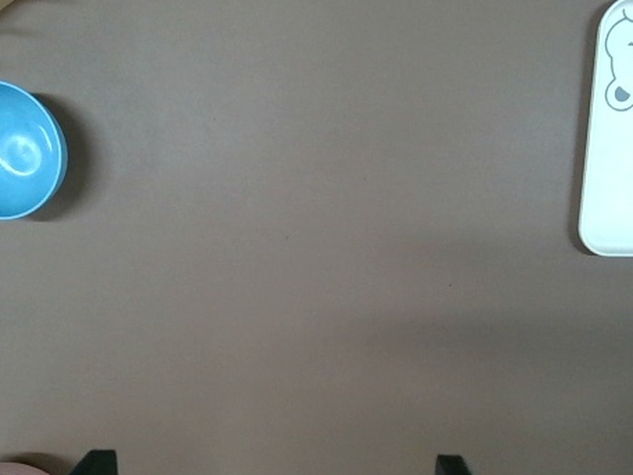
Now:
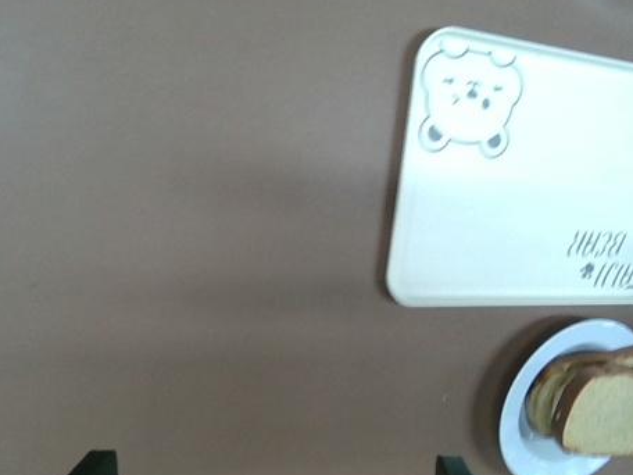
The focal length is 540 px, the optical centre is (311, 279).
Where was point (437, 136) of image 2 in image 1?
[625, 96]
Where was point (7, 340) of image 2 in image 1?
[269, 281]
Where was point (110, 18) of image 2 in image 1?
[342, 34]
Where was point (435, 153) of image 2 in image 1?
[623, 111]
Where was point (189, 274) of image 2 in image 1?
[402, 228]
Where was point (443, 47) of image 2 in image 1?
[626, 15]
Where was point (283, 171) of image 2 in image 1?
[479, 139]
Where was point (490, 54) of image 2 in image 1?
out of view
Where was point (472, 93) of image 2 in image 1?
out of view
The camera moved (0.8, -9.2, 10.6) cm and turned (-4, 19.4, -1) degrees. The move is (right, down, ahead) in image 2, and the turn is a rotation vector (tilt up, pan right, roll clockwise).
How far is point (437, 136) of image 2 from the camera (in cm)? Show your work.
In image 1: (625, 96)
Lens distortion: small
Without the rotation = (625, 96) rotated by (4, -19.4, 1) degrees = (421, 82)
Shift in y = 82 - 136 = -54 px
Pixels from centre = 82 - 279 = -197 px
Depth = (focal length * move down - pixels from centre * move ahead) / shift = (540 * (-9.2) - (-197) * 10.6) / (-54) = (-4968 - (-2088.2)) / (-54) = -2879.8 / (-54) = 53.3 cm
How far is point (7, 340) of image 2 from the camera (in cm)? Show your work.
In image 1: (269, 281)
Lens distortion: small
Without the rotation = (269, 281) rotated by (4, -19.4, 1) degrees = (72, 239)
Shift in y = 239 - 340 = -101 px
Pixels from centre = 239 - 279 = -40 px
Depth = (focal length * move down - pixels from centre * move ahead) / shift = (540 * (-9.2) - (-40) * 10.6) / (-101) = (-4968 - (-424)) / (-101) = -4544 / (-101) = 45.0 cm
